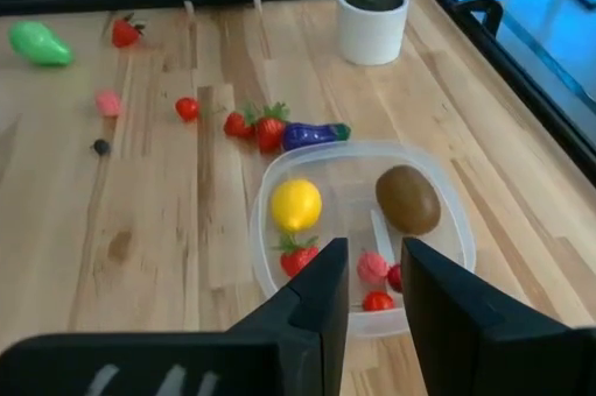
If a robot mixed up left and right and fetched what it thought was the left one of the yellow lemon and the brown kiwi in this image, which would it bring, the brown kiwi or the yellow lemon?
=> The brown kiwi.
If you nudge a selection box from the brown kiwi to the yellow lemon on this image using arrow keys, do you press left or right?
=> Left.
